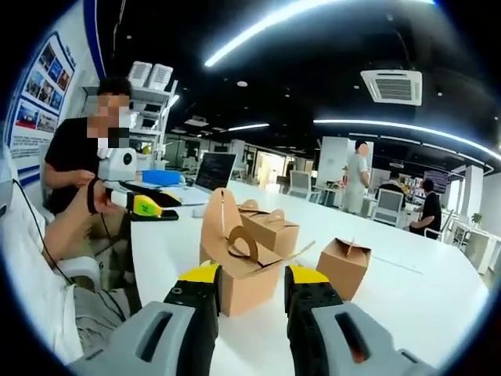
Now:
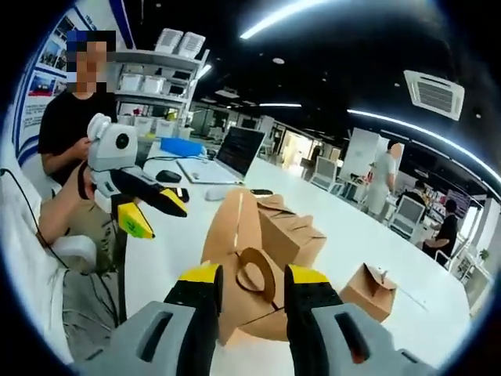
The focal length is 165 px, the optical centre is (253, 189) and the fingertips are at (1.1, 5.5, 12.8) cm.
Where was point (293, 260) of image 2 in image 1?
[274, 243]
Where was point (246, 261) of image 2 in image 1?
[234, 238]
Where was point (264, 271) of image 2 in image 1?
[249, 242]
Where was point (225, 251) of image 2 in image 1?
[217, 237]
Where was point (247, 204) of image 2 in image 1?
[228, 200]
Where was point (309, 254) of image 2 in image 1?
[286, 237]
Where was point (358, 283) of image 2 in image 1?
[332, 250]
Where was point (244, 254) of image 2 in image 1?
[232, 235]
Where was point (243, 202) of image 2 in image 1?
[226, 197]
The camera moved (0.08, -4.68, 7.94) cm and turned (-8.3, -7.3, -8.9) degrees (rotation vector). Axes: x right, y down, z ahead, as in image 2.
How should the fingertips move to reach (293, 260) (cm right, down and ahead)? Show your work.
In image 1: (274, 243)
Lens distortion: too large to triangulate
Depth by eye ≈ 26.8 cm
Right of the camera ≈ 7.0 cm
Down from the camera ≈ 12.7 cm
From the fingertips = (right, down, depth) − fingertips = (7.0, 12.7, 26.8) − (1.1, 5.5, 12.8) = (5.9, 7.2, 14.0) cm
Between the fingers? no
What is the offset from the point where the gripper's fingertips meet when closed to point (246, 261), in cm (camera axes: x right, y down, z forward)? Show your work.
In image 1: (234, 238)
Lens distortion: small
With the camera's turn undone = (234, 238) rotated by (8.3, 7.3, 8.9) degrees = (250, 211)
Shift in y = 211 − 261 = -50 px
Pixels from centre = 211 − 189 = 22 px
Depth = (focal length × move down − pixels from centre × move ahead) ÷ shift = (165 × (-4.68) − 22 × 7.94) ÷ (-50) = (-772.2 − 174.68) ÷ (-50) = -946.88 ÷ (-50) = 18.9 cm
Right of the camera ≈ -0.8 cm
Down from the camera ≈ 8.9 cm
From the fingertips = (right, down, depth) − fingertips = (-0.8, 8.9, 18.9) − (1.1, 5.5, 12.8) = (-1.9, 3.4, 6.1) cm
Between the fingers? no
